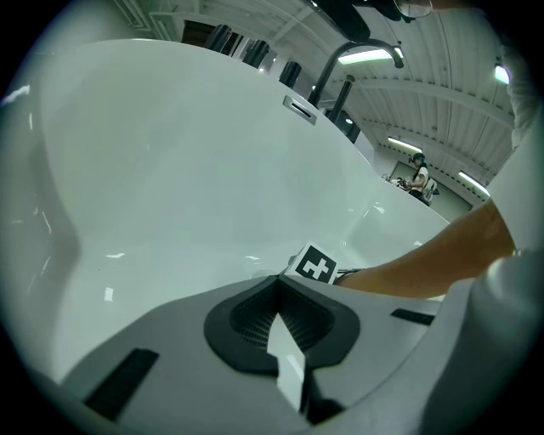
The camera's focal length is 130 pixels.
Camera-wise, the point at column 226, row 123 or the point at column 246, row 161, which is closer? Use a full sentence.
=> Out of the point at column 226, row 123 and the point at column 246, row 161, closest to the camera is the point at column 226, row 123.
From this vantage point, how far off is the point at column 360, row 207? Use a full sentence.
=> Looking through the camera, the point at column 360, row 207 is about 62.6 centimeters away.
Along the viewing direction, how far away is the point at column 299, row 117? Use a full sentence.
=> The depth of the point at column 299, row 117 is 27.3 centimeters.
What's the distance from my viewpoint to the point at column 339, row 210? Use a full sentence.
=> The point at column 339, row 210 appears at a camera distance of 54.8 centimeters.
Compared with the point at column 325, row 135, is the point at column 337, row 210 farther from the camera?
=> yep
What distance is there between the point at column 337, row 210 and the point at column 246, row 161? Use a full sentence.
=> The 3D distance between the point at column 337, row 210 and the point at column 246, row 161 comes to 44.2 centimeters.
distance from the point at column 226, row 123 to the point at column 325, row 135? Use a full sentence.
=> The Euclidean distance from the point at column 226, row 123 to the point at column 325, row 135 measures 27.7 centimeters.
